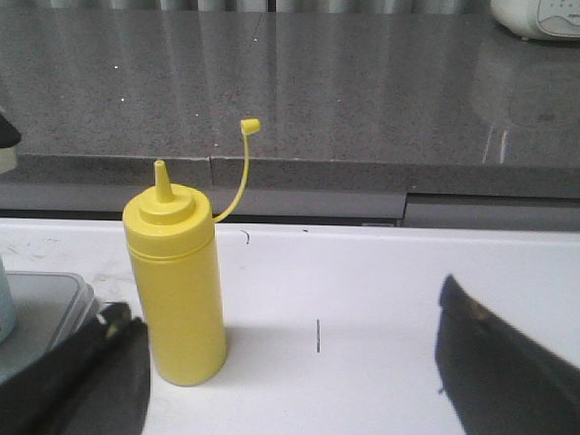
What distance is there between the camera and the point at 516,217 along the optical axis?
58.2 centimetres

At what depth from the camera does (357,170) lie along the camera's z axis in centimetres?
53.8

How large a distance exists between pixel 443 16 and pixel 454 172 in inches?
24.01

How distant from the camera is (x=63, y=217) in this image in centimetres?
59.5

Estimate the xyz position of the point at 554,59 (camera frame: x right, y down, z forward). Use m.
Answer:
(0.428, -0.256, 0.797)

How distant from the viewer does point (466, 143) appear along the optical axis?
56.7cm

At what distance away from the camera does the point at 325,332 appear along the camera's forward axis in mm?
461

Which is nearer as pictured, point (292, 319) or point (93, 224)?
point (292, 319)

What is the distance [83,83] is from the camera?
693mm

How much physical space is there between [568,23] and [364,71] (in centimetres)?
36.8

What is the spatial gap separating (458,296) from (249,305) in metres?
0.39

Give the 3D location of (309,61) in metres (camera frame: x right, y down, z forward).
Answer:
(0.031, -0.252, 0.782)

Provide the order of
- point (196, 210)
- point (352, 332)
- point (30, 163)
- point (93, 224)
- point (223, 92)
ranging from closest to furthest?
1. point (196, 210)
2. point (352, 332)
3. point (30, 163)
4. point (93, 224)
5. point (223, 92)

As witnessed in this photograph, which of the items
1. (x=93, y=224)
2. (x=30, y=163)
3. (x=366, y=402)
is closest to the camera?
(x=366, y=402)

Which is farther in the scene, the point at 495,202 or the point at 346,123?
the point at 346,123

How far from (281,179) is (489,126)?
270 mm

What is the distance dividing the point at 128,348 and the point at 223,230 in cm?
47.8

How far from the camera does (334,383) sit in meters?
0.42

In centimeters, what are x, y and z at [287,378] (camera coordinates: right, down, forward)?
(-0.2, 13.7, 42.2)

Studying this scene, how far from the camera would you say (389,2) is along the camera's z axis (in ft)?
3.28

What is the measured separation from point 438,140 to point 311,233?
18.4cm

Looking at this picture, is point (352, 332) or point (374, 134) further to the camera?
point (374, 134)

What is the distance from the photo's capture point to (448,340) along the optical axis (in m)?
0.11
